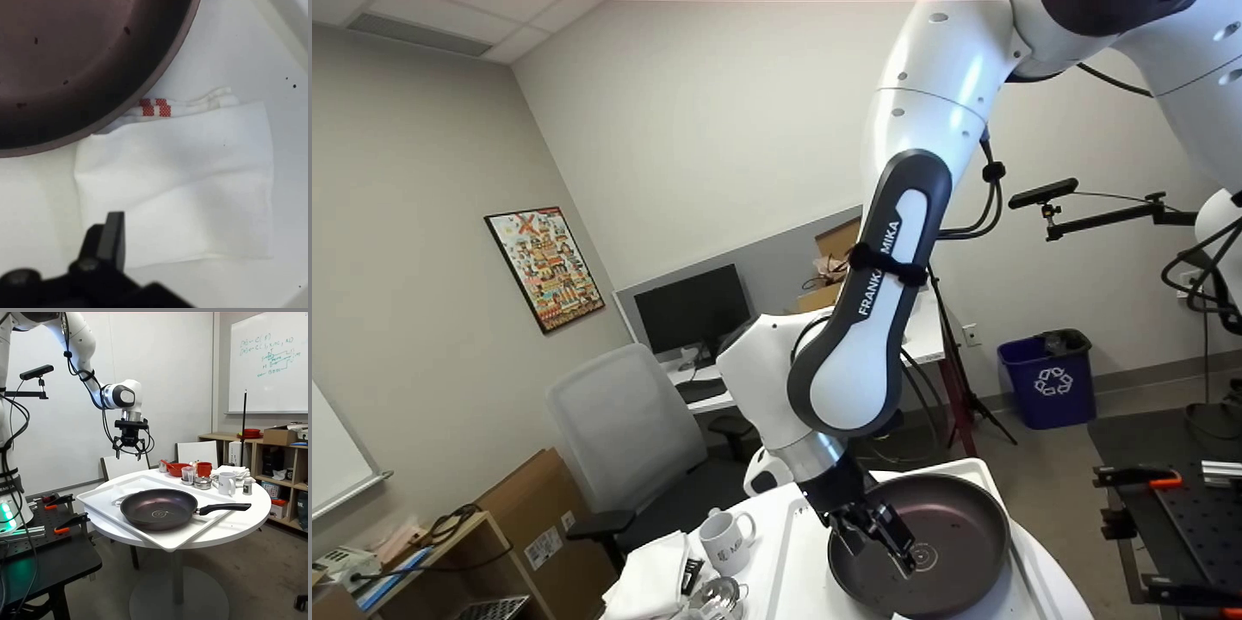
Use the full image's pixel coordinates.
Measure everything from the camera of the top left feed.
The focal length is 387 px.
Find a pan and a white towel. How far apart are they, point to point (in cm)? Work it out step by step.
Pan: at (29, 61), depth ≈ 32.4 cm
White towel: at (182, 187), depth ≈ 35.4 cm
Gap in the image plane ≈ 16.8 cm
Depth gap = 35.4 - 32.4 = 3.0 cm
Total distance = sqrt(gap in the image plane^2 + depth gap^2) = sqrt(16.8^2 + 3.0^2) = 17.1 cm
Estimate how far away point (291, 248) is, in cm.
39.4
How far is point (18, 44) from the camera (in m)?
0.32
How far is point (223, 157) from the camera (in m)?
0.35
